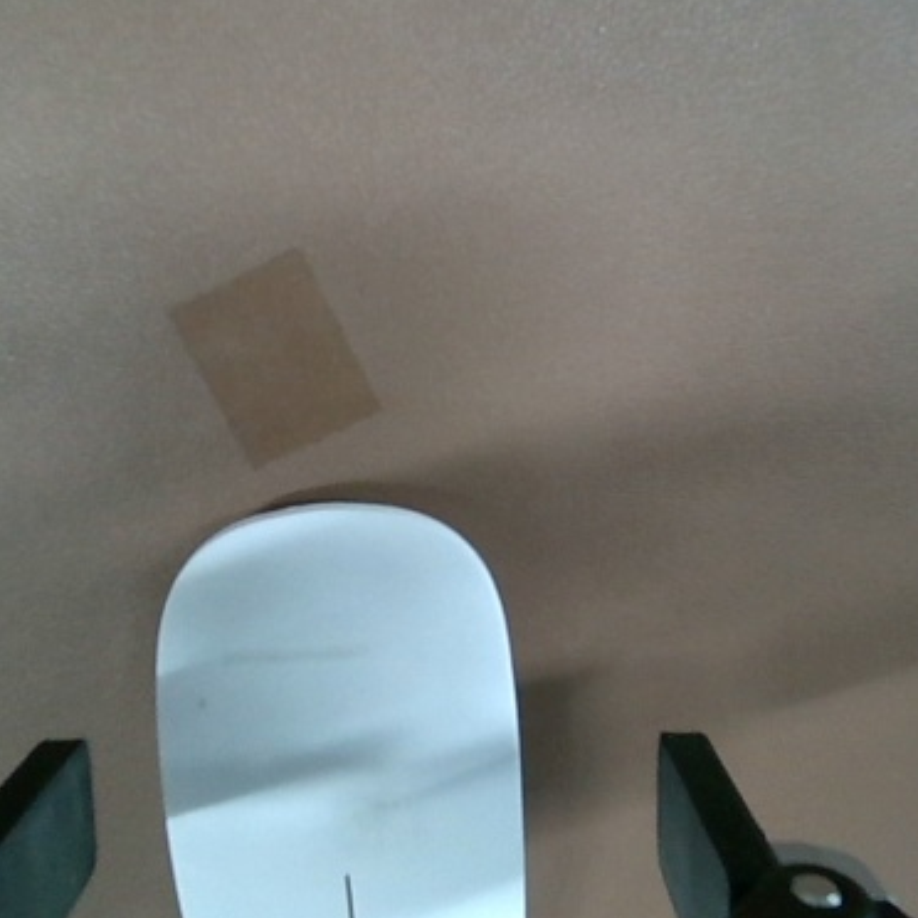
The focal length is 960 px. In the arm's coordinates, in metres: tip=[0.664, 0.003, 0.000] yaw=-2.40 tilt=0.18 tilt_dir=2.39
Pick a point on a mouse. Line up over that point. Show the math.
Mouse: pixel (344, 744)
Where the gripper would land: (379, 754)
Offset right in the image ≈ -0.005 m
Offset up in the image ≈ 0.007 m
Image right, in the arm's axes = (cos(yaw), sin(yaw)) = (cos(-2.40), sin(-2.40)) = (-0.737, -0.675)
Image up, in the arm's axes = (-sin(yaw), cos(yaw)) = (0.675, -0.737)
Move = offset right * image right + offset up * image up = -0.005 * (-0.737, -0.675) + 0.007 * (0.675, -0.737) = (0.008, -0.002) m
Target = tip + move = (0.664, 0.003) + (0.008, -0.002) = (0.672, 0.001) m
Length of the move = sqrt(0.008^2 + (-0.002)^2) = 0.008 m
Lined up to begin with (within 0.02 m)? 0.008 < 0.02, so yes
